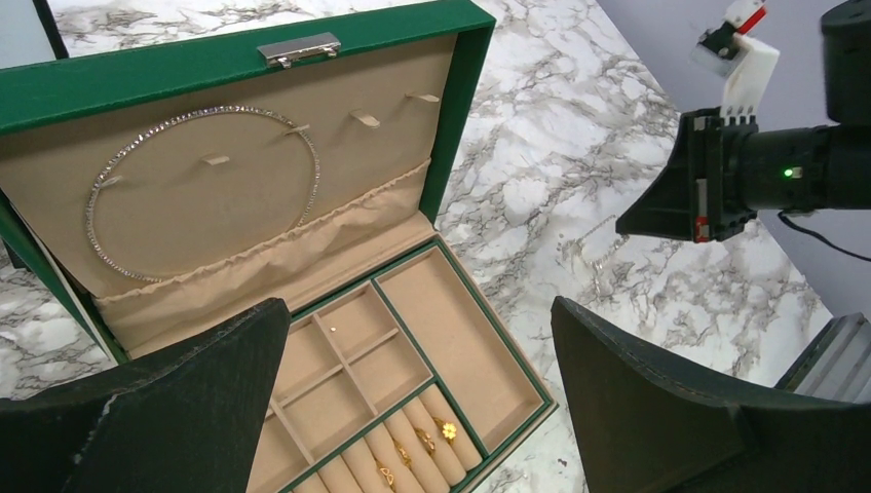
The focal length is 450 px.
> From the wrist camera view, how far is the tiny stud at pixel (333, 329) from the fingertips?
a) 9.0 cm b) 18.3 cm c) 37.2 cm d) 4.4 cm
b) 18.3 cm
